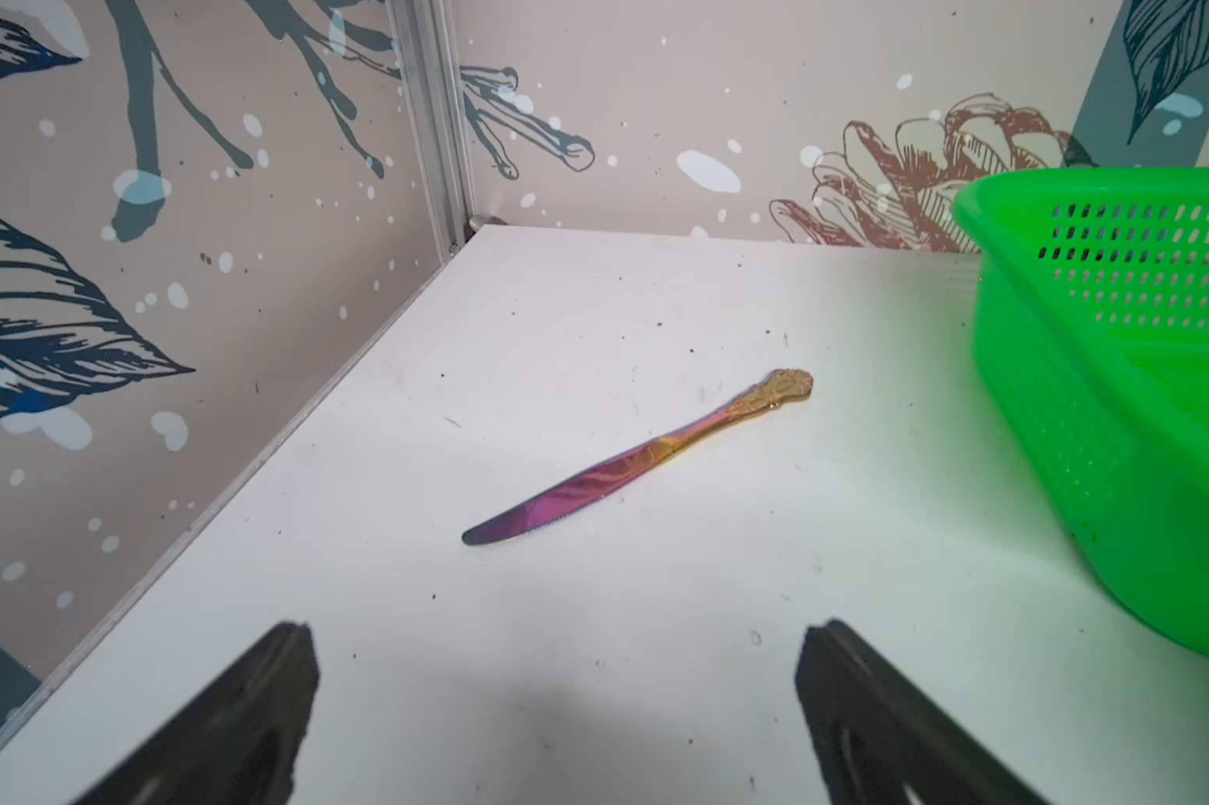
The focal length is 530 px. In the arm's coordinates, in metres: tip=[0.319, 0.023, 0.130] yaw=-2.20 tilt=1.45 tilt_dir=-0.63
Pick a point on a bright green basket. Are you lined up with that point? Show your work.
Bright green basket: pixel (1151, 276)
Spot straight below the gripper: below the picture
Offset right in the picture ≈ 0.350 m
Offset up in the picture ≈ 0.228 m
Picture right, in the arm's axes = (cos(yaw), sin(yaw)) = (cos(-2.20), sin(-2.20)) = (-0.589, -0.808)
Picture up, in the arm's axes = (-sin(yaw), cos(yaw)) = (0.808, -0.589)
Move = offset right × picture right + offset up × picture up = 0.350 × (-0.589, -0.808) + 0.228 × (0.808, -0.589) = (-0.022, -0.417) m
Target = tip + move = (0.319, 0.023) + (-0.022, -0.417) = (0.297, -0.394) m
Distance to move = √((-0.022)² + (-0.417)²) = 0.418 m
Lined up (within 0.02 m)? 0.418 ≥ 0.02, so no
